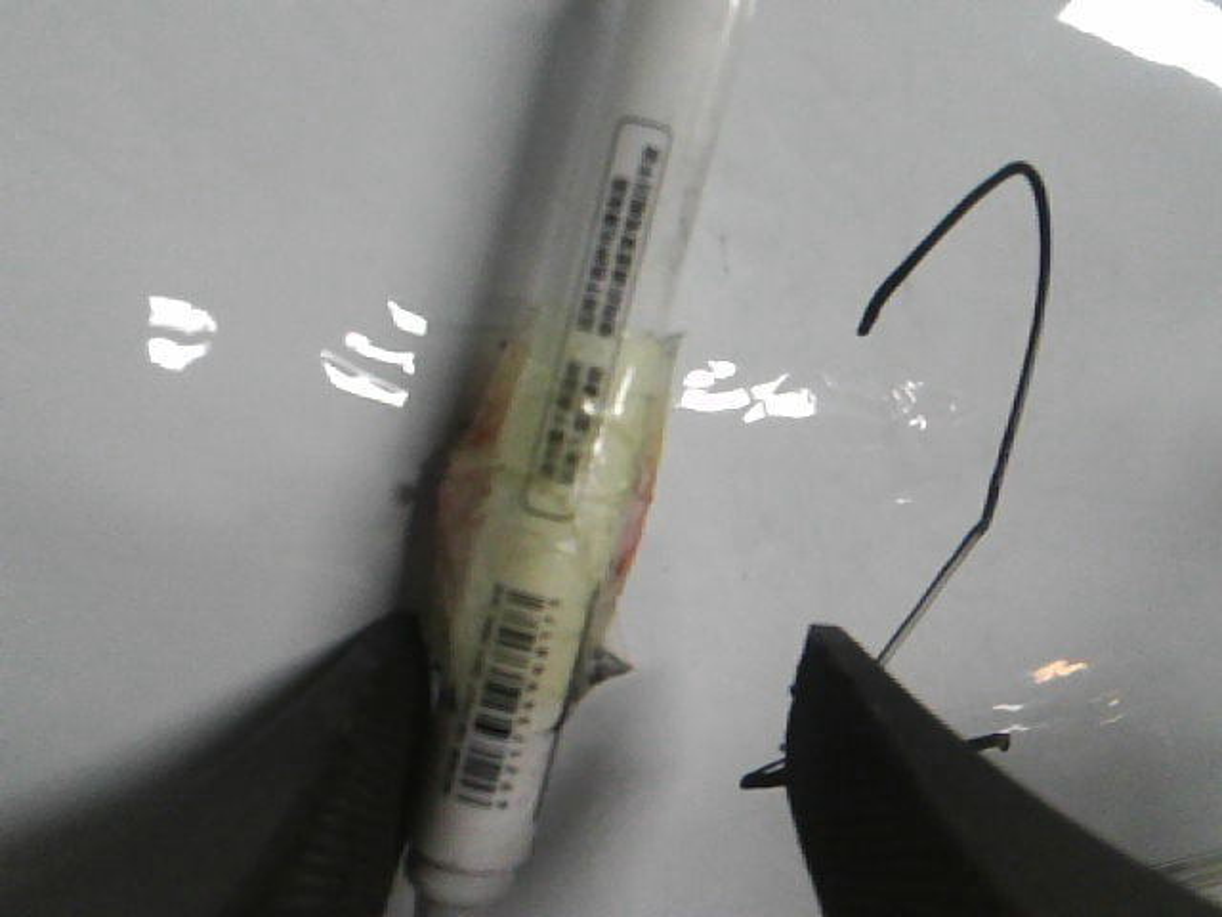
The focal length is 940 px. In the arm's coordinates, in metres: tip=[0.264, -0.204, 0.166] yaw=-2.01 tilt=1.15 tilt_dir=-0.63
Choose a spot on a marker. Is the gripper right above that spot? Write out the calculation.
Marker: pixel (594, 383)
Where the gripper would land: (608, 688)
Error right in the picture: about -0.017 m
Error up in the picture: about 0.019 m
Picture right, in the arm's axes = (cos(yaw), sin(yaw)) = (cos(-2.01), sin(-2.01)) = (-0.425, -0.905)
Picture up, in the arm's axes = (-sin(yaw), cos(yaw)) = (0.905, -0.425)
Move = error right * picture right + error up * picture up = -0.017 * (-0.425, -0.905) + 0.019 * (0.905, -0.425) = (0.024, 0.007) m
Goal = tip + move = (0.264, -0.204) + (0.024, 0.007) = (0.288, -0.197) m
Distance to move = sqrt(0.024^2 + 0.007^2) = 0.025 m
Lined up (within 0.02 m)? 0.025 >= 0.02, so no
